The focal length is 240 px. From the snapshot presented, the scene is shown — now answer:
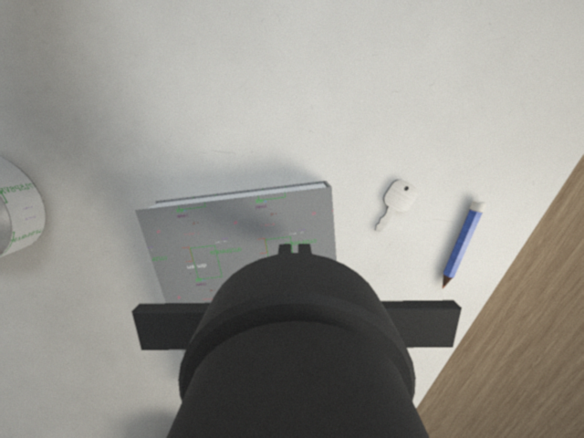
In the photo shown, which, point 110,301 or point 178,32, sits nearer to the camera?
point 178,32

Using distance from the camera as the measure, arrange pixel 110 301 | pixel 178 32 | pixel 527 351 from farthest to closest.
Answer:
pixel 527 351, pixel 110 301, pixel 178 32

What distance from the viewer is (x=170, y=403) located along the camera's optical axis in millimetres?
275

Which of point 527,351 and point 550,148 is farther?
point 527,351

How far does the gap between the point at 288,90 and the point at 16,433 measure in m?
0.493

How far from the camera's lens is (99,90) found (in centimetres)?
17.6

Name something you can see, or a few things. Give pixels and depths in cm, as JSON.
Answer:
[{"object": "pencil", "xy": [463, 240], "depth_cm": 20.7}, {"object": "key", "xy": [396, 201], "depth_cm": 20.0}]

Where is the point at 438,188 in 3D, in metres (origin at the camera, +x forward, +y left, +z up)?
(0.201, -0.123, 0.026)

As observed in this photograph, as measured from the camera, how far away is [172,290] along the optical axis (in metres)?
0.195

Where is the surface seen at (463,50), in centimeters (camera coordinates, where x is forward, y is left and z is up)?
(17.1, -12.2, 12.0)

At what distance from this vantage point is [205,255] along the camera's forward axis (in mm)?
186

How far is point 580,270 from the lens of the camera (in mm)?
1022

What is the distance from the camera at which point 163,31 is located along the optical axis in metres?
0.165

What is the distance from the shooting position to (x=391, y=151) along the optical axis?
191mm

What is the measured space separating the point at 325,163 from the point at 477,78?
0.125 meters

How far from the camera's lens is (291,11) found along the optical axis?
162mm

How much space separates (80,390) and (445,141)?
1.452 feet

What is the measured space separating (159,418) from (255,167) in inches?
12.44
